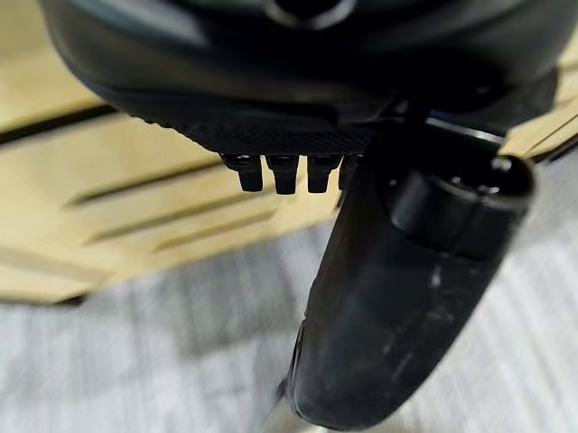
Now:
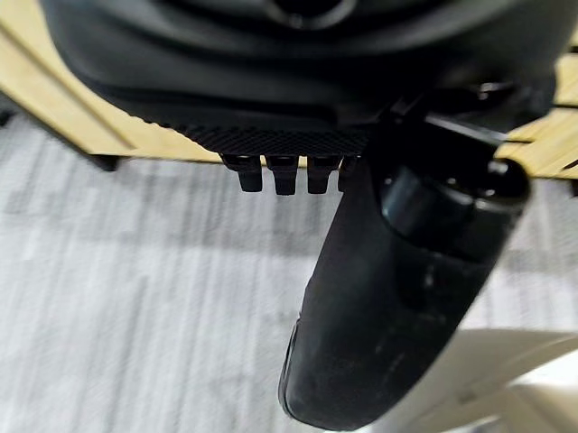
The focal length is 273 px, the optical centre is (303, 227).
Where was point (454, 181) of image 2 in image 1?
on the gripper
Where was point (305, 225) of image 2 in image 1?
hidden
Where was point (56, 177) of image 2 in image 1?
[9, 338]
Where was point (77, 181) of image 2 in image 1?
[41, 334]
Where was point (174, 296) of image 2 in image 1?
[214, 419]
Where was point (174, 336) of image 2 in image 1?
out of view
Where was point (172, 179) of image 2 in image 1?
[157, 288]
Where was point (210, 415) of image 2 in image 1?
out of view
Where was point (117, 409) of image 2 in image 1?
out of view
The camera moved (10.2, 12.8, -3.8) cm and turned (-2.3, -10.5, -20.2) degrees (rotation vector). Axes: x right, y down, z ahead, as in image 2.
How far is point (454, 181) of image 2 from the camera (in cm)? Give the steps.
In image 1: it moves with the camera, so can't triangulate
Depth by eye: about 4.6 cm
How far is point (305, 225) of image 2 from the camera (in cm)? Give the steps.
In image 1: hidden, so can't triangulate
Depth by eye: about 63.9 cm
